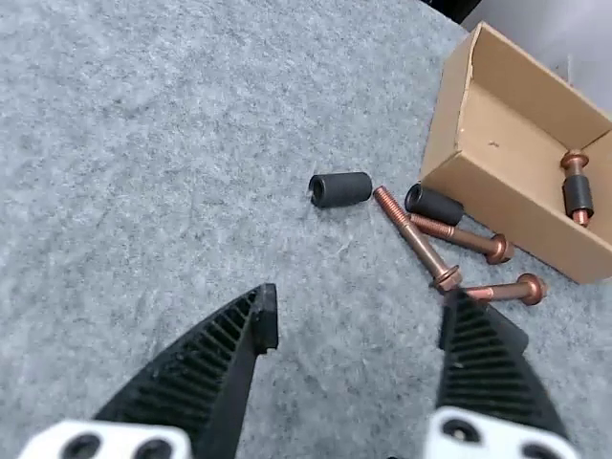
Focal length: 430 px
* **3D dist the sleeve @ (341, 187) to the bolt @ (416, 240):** 5.6 centimeters.
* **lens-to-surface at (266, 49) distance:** 32.6 centimeters.
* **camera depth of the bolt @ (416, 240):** 26.6 centimeters.
